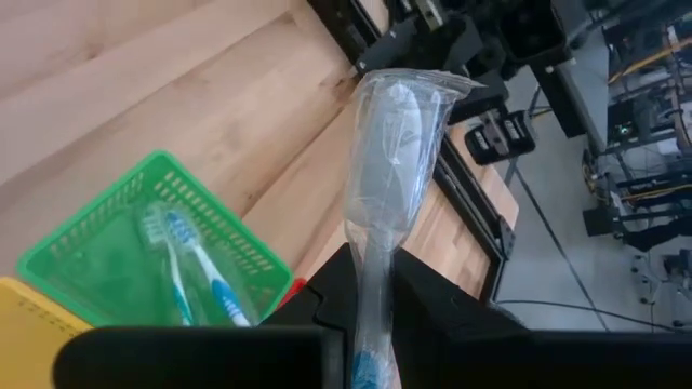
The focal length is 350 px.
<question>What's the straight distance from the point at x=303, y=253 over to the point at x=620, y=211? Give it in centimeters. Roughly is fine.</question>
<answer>462 centimeters</answer>
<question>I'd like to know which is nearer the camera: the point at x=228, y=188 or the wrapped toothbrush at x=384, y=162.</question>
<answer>The wrapped toothbrush at x=384, y=162</answer>
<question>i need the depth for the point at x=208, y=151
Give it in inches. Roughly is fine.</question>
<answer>13 inches</answer>
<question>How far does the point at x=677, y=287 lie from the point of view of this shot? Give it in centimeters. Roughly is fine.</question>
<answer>461 centimeters</answer>
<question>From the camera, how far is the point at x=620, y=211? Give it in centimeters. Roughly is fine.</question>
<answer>381 centimeters</answer>
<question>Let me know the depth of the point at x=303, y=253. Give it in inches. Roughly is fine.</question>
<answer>15 inches</answer>
